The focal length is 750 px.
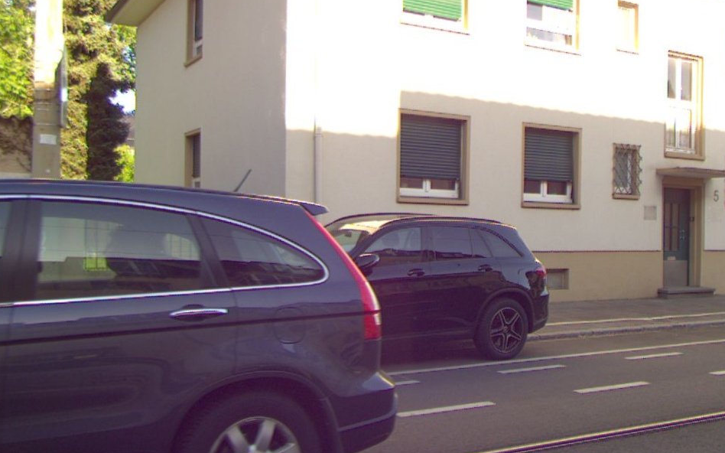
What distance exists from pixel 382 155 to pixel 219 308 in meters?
9.14

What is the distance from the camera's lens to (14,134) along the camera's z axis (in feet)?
32.4

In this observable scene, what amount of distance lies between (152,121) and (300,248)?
51.3 feet

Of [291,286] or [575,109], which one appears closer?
[291,286]

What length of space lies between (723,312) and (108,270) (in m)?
11.8

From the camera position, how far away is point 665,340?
1009 centimetres

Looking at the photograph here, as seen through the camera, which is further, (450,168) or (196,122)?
(196,122)

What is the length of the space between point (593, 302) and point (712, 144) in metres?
5.56

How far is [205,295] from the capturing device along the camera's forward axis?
3454mm

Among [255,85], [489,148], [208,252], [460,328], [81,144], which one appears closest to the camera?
[208,252]

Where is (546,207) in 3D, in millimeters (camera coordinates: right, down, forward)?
(3499, -344, 14244)

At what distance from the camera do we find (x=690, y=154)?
16.2 m

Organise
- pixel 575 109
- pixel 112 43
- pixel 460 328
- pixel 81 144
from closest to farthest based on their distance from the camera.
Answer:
pixel 460 328, pixel 575 109, pixel 81 144, pixel 112 43

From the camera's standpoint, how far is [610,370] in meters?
7.94

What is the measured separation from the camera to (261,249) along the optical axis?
4794mm

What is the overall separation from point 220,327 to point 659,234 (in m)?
14.6

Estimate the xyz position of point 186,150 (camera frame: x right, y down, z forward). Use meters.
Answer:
(-3.81, -1.60, 16.48)

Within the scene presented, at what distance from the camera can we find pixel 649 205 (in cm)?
1565

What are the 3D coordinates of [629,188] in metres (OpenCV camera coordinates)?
(5.41, -0.74, 15.19)

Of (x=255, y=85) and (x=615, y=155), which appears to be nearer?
(x=255, y=85)

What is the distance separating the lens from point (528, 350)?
30.0 feet

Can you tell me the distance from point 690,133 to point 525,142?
188 inches

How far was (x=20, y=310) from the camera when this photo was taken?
121 inches
